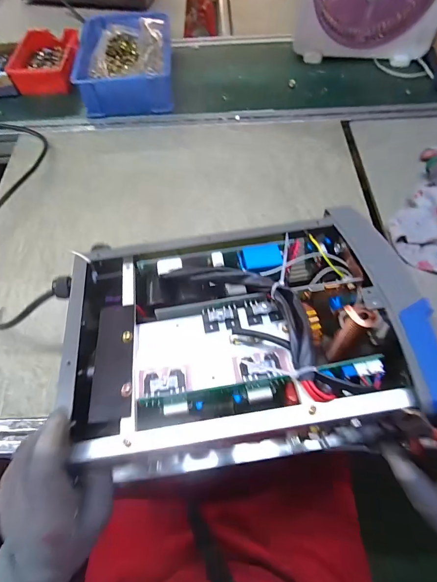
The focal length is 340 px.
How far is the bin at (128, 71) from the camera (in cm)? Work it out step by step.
Edge pixels: (122, 12), (122, 116)
Real size ≈ 24.7 cm
Size in the image = 116 − 12 = 104 px
Depth = focal length × real size / size in the image = 340 × 24.7 / 104 = 80.8 cm
